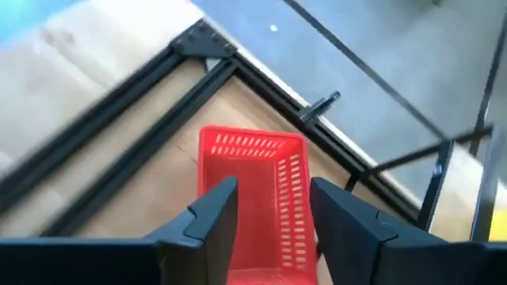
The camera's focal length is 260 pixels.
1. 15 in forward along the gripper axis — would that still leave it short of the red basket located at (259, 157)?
no
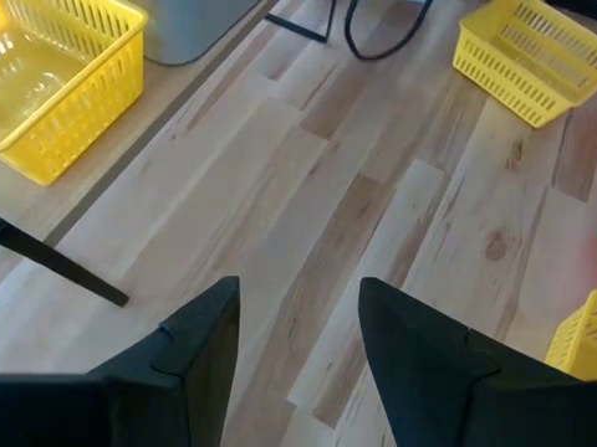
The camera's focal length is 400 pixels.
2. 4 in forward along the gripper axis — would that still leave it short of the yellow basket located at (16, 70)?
yes
